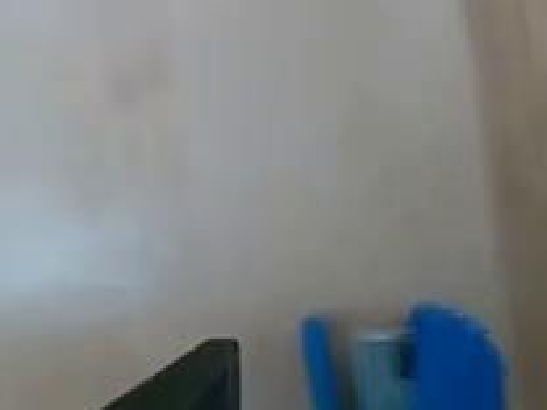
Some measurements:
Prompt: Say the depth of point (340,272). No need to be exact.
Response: 123 mm.

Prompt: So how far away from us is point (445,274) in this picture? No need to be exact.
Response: 122 mm.

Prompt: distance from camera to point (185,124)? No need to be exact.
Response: 125 mm.

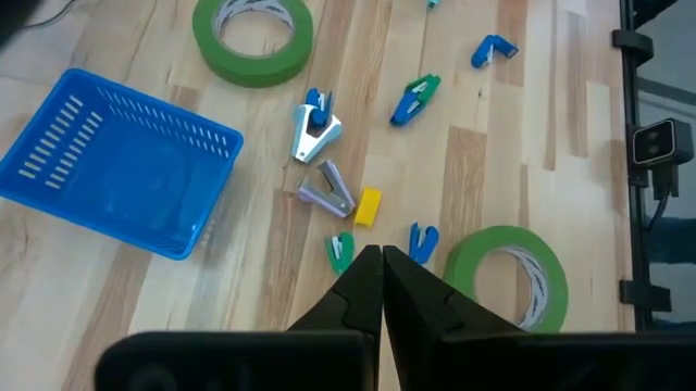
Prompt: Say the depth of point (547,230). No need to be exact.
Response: 384 mm.

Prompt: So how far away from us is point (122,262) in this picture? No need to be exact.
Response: 305 mm.

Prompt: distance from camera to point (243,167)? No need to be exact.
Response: 344 mm.

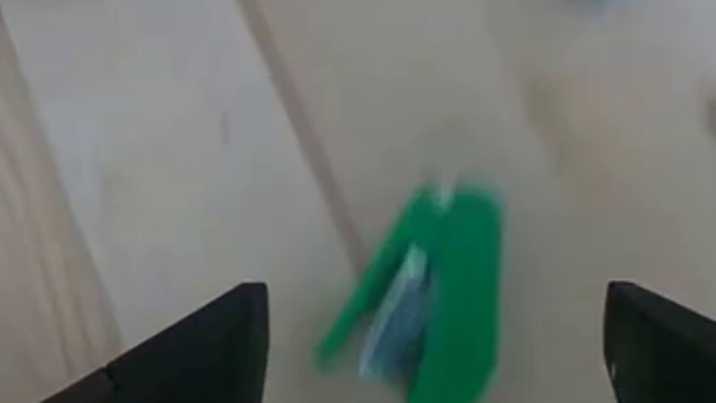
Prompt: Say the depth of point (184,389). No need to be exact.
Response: 72 mm.

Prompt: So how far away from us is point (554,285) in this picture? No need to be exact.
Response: 126 mm.

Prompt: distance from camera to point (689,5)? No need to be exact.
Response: 137 mm.

